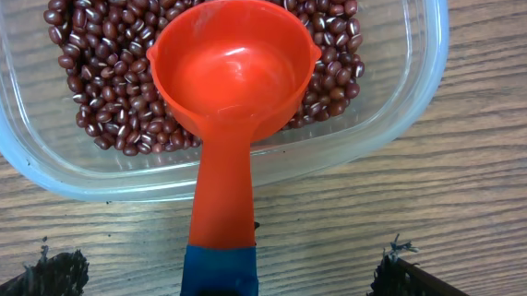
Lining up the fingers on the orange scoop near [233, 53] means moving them 0 millimetres to the right and 59 millimetres up.
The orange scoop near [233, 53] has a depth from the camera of 131 millimetres.
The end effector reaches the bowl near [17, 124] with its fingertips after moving 73 millimetres to the left, 40 millimetres up and 24 millimetres forward.
